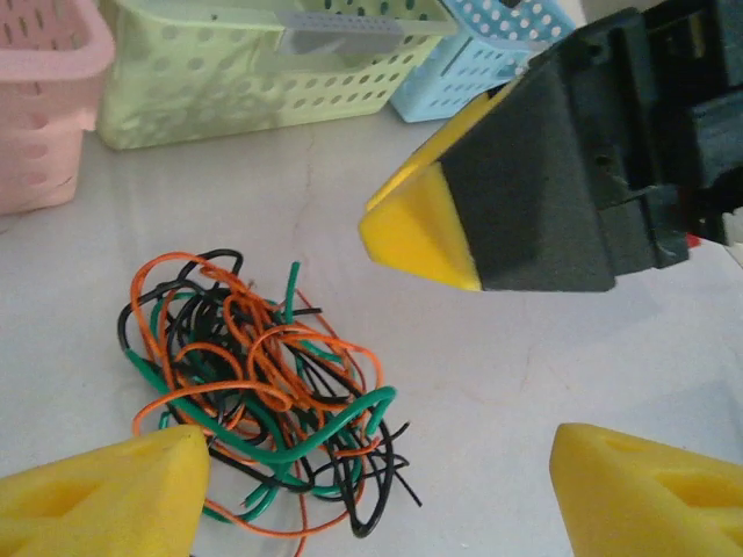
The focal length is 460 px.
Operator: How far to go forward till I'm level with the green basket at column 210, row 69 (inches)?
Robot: 5.5 in.
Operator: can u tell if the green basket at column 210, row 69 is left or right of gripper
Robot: Left.
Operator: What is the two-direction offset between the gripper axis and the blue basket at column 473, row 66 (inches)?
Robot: Right by 2.6 in / up by 2.7 in.
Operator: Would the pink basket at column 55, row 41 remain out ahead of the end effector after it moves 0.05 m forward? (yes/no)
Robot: Yes.
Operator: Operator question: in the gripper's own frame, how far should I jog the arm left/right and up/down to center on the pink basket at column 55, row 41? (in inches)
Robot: Left by 4.4 in / up by 3.1 in.
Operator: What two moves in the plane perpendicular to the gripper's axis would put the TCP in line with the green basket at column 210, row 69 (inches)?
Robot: Left by 2.8 in / up by 2.7 in.
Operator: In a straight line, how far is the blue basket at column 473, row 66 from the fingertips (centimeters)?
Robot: 28.8 cm.
